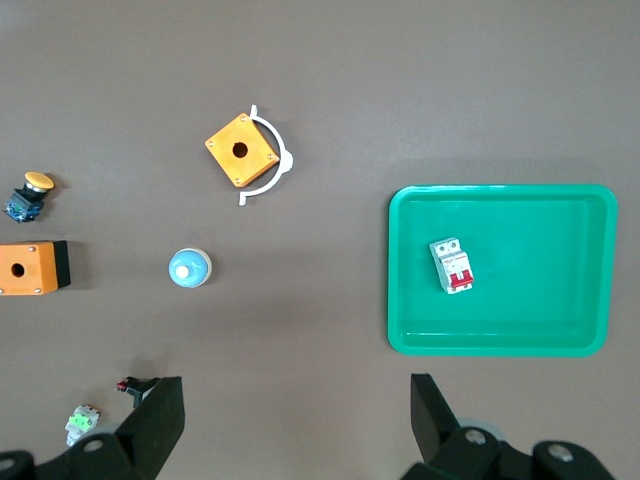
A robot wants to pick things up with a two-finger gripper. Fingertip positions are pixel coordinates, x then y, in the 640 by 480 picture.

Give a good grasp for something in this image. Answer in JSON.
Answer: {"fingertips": [[432, 270], [471, 258]]}

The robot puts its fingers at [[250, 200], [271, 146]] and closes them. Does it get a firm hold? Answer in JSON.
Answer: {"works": false, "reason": "finger_hits_object"}

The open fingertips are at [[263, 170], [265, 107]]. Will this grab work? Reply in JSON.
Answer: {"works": false, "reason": "finger_hits_object"}

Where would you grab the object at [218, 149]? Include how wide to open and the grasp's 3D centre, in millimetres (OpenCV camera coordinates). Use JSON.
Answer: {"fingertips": [[243, 190], [269, 134]], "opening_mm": 90, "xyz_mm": [-97, -117, 572]}

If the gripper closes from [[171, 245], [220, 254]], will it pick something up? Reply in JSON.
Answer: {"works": false, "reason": "slips"}

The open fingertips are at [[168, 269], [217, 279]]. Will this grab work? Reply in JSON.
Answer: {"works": true}

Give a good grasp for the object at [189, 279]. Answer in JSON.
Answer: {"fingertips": [[181, 243], [205, 288]]}

